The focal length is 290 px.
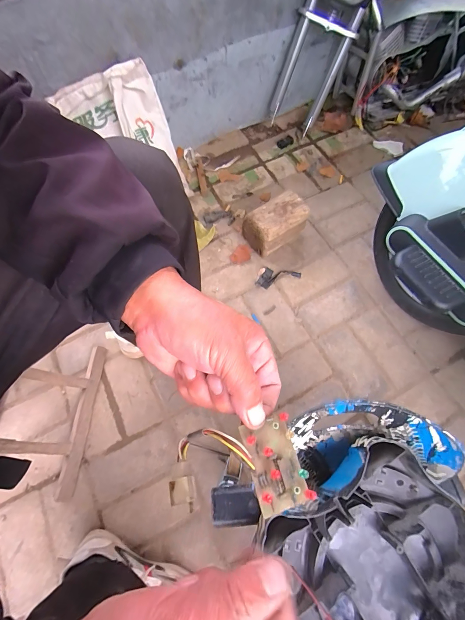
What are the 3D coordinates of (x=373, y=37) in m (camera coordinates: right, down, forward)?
(0.432, -0.834, 0.880)

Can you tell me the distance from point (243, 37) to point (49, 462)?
1209 millimetres

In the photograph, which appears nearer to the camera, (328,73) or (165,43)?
(165,43)

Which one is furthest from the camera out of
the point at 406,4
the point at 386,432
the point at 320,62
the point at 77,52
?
the point at 320,62

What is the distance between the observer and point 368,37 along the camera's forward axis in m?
0.887

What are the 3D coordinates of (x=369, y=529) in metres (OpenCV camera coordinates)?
(0.180, 0.286, 0.371)

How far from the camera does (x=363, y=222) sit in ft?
2.868

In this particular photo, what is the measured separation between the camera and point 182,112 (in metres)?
0.908

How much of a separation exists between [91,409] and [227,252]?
0.536 metres

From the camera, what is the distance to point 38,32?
0.600 m

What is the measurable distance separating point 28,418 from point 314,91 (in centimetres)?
141.0

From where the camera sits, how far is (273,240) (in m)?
0.744

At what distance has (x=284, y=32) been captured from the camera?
89.4cm

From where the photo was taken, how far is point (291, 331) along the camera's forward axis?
75.5 centimetres

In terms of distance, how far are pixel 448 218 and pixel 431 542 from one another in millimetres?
504

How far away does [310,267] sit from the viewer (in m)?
0.808

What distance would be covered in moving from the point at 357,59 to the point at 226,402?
1273 mm

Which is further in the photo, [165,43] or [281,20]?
[281,20]

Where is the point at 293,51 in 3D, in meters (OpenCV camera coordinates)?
(0.208, -0.876, 0.979)

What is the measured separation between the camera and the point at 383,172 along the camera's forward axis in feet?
2.085

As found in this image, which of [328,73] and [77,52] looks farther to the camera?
[328,73]

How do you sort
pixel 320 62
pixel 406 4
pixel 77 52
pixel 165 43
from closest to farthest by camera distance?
1. pixel 77 52
2. pixel 165 43
3. pixel 406 4
4. pixel 320 62

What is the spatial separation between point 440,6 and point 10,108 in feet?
4.088
